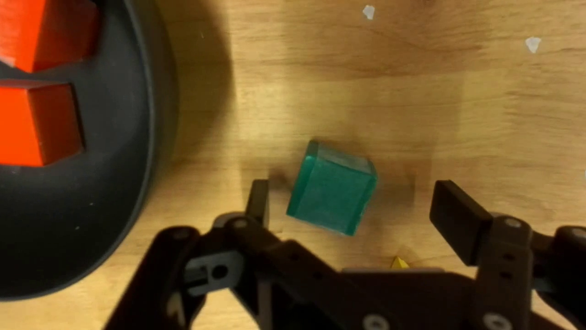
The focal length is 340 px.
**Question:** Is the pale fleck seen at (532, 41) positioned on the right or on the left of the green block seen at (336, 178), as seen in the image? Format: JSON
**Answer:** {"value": "right"}

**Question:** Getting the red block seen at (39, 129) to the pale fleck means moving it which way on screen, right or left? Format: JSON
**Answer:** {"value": "right"}

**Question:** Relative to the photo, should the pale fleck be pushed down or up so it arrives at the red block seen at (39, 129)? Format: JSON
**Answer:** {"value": "down"}

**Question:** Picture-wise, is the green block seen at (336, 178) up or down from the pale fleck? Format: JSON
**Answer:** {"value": "down"}

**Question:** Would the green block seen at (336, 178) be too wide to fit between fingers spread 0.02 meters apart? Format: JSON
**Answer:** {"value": true}

